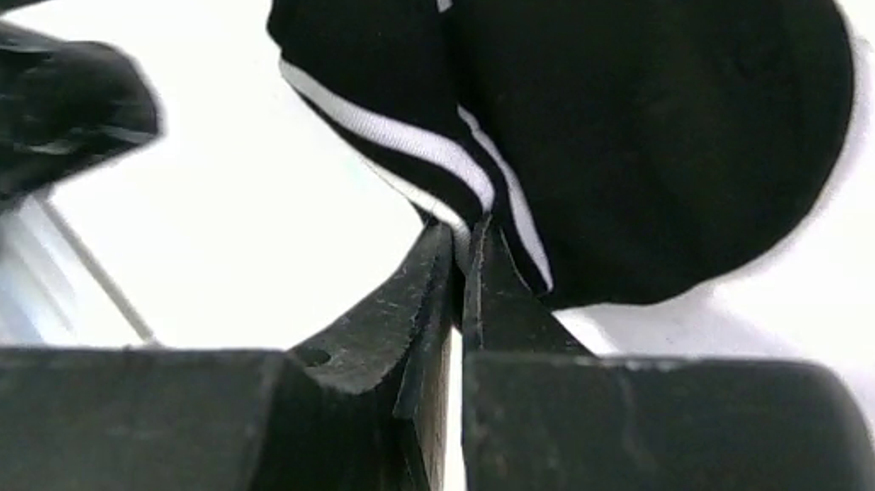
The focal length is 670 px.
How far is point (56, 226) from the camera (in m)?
0.29
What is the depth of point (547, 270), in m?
0.15
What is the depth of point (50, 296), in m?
0.30
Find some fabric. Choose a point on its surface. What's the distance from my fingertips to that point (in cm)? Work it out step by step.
Where the fingertips would meet: pixel (465, 234), depth ≈ 14.9 cm
Fabric: pixel (629, 87), depth ≈ 13.5 cm
Ahead = object depth - fingertip depth = 13.5 - 14.9 = -1.4 cm
Right of the fingertips ≈ 3.4 cm
Down from the fingertips ≈ -3.1 cm
Total distance = sqrt(ahead^2 + right^2 + down^2) = sqrt((-1.4)^2 + 3.4^2 + (-3.1)^2) = 4.8 cm
